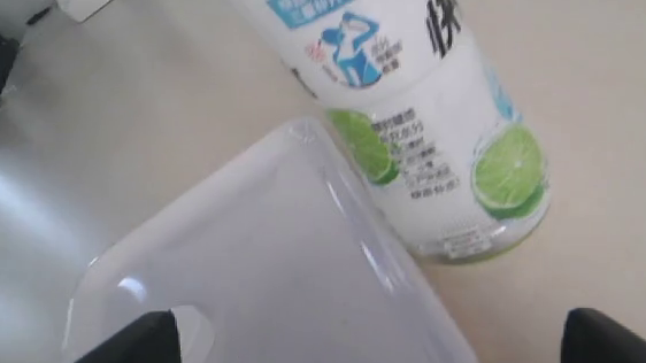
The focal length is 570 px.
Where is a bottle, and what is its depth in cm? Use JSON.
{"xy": [361, 15], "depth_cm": 15.3}
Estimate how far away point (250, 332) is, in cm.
26.8
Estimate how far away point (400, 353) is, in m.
0.22
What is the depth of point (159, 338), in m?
0.10
